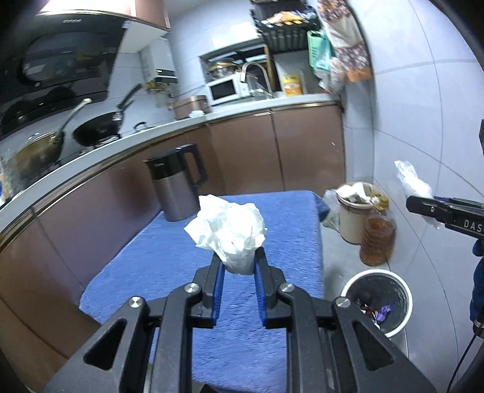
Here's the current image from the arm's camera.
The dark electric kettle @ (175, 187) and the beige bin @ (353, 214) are 82.1 cm apart.
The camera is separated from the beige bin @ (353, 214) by 80.4 cm.
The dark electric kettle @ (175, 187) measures 19.2 cm across.
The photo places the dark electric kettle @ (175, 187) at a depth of 60.0 cm.
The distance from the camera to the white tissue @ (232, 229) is 12.4 cm.
